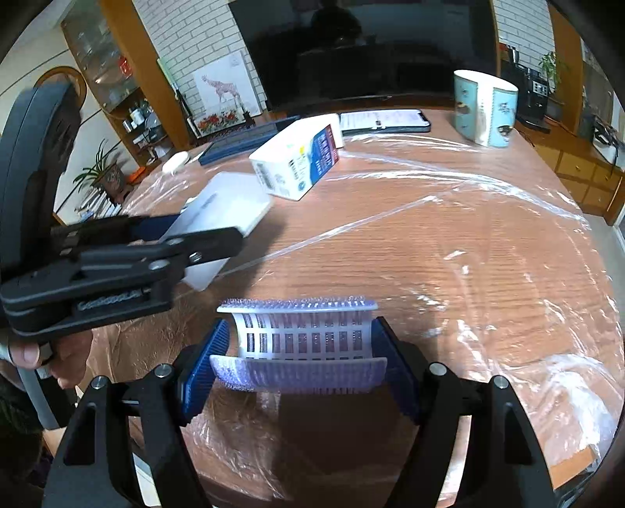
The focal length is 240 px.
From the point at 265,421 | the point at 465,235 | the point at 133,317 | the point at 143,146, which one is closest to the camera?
the point at 133,317

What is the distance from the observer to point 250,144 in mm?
294

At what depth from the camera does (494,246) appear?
0.13 m

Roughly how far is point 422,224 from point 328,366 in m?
0.13

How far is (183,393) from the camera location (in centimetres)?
6.4

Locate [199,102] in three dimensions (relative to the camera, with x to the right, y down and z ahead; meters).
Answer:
(-0.726, -1.152, 1.338)

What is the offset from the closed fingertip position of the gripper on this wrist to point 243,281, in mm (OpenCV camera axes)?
(-44, -22, 48)

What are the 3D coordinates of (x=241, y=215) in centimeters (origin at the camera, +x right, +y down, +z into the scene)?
(-3.7, -3.0, 14.5)

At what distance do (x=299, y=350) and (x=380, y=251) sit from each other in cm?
9.2

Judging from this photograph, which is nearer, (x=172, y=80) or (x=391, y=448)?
(x=391, y=448)

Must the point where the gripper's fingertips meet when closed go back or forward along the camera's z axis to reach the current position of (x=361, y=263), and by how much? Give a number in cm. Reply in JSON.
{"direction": "forward", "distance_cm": 2.9}

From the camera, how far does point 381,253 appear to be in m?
0.16

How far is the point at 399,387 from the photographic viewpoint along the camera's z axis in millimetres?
72

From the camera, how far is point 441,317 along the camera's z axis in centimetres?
12.0

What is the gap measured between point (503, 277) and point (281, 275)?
6.25 inches

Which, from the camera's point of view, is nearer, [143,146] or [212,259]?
[212,259]

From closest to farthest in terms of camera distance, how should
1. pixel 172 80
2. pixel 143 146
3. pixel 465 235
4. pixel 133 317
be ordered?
pixel 133 317 < pixel 465 235 < pixel 172 80 < pixel 143 146

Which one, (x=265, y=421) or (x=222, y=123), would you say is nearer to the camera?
(x=265, y=421)

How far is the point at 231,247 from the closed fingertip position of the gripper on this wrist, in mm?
62

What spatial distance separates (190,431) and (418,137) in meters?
0.35

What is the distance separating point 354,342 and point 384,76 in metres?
1.21

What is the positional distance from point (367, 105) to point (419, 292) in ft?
4.10

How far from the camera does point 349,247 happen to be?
0.551ft

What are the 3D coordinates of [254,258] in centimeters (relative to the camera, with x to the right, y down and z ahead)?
(-3.6, -0.3, 18.8)

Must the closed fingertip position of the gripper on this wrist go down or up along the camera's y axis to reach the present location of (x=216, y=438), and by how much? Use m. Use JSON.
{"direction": "down", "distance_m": 0.072}

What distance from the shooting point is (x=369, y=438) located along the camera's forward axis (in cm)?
9.5

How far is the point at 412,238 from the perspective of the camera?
157mm
